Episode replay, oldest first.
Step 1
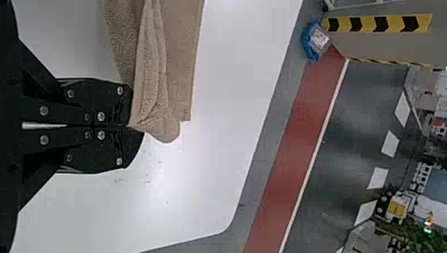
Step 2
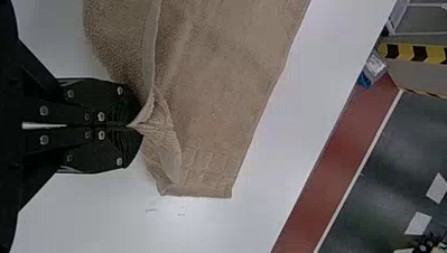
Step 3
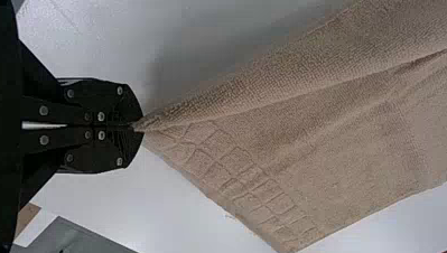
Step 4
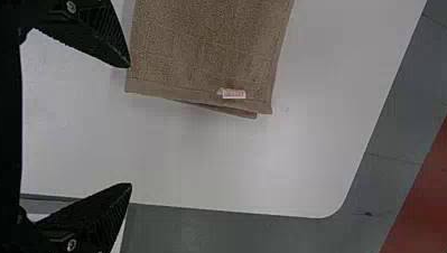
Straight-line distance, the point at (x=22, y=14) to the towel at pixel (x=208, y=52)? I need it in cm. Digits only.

19

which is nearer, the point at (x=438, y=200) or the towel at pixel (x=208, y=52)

towel at pixel (x=208, y=52)

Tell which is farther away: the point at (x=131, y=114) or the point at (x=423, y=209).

point at (x=423, y=209)

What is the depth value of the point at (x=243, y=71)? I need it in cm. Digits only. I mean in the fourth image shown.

29

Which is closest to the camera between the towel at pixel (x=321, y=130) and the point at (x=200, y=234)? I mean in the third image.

towel at pixel (x=321, y=130)

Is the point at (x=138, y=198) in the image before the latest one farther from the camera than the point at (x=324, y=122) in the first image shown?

No

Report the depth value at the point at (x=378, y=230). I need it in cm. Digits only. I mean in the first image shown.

715

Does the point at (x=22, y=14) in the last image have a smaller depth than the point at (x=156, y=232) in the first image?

Yes

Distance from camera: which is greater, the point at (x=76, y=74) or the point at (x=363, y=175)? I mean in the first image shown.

point at (x=363, y=175)

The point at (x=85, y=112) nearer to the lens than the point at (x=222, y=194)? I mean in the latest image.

Yes

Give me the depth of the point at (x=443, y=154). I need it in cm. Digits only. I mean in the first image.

1060

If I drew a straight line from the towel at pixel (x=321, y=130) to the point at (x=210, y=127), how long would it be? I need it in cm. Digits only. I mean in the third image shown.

11

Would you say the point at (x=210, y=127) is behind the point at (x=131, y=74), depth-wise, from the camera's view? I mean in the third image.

Yes

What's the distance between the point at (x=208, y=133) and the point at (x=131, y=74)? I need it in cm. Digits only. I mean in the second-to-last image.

9

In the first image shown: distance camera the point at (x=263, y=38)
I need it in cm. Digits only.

51

